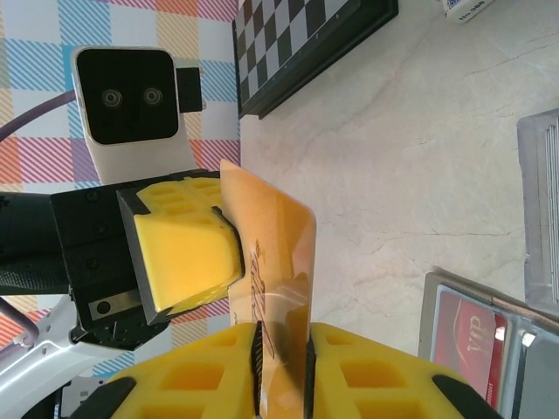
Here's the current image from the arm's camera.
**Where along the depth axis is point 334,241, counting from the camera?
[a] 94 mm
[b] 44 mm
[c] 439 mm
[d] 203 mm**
[c] 439 mm

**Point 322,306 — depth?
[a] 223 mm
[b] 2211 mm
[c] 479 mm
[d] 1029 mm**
[c] 479 mm

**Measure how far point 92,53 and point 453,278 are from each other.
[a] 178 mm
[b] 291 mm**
[b] 291 mm

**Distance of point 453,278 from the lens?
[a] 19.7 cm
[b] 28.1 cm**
[b] 28.1 cm

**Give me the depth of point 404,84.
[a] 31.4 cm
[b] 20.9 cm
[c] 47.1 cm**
[a] 31.4 cm

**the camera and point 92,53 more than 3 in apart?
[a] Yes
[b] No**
[a] Yes

